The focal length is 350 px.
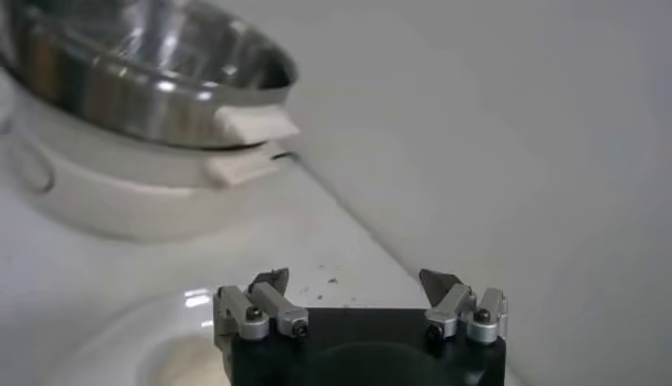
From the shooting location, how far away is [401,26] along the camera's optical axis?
0.535 m

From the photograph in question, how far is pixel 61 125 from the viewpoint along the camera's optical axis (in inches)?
12.33

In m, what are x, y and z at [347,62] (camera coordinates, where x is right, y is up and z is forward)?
(0.012, 0.237, 0.611)

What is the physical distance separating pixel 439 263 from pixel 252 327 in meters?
0.478

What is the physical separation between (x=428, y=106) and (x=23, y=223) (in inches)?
20.67

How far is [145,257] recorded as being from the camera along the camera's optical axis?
0.392 meters

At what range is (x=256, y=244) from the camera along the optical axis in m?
0.479

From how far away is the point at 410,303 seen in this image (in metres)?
0.521

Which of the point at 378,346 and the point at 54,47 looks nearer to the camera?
the point at 378,346

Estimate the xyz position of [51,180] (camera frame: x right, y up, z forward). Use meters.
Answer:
(-0.299, 0.017, 0.358)

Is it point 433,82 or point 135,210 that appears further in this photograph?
point 433,82

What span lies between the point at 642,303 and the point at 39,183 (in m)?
0.697

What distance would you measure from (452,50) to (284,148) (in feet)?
1.247

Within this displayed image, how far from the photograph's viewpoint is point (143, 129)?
1.012ft

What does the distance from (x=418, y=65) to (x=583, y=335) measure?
441 millimetres

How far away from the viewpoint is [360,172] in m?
0.636

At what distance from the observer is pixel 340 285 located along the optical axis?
48.9 cm

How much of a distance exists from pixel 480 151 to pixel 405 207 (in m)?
0.153

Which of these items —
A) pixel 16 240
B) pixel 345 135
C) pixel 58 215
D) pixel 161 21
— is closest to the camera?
pixel 16 240

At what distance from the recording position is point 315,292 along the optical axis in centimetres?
46.1

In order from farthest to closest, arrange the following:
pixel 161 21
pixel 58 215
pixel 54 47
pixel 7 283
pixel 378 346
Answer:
pixel 161 21, pixel 58 215, pixel 7 283, pixel 54 47, pixel 378 346

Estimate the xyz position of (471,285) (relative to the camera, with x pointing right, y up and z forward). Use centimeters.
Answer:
(20.6, -13.8, 54.1)
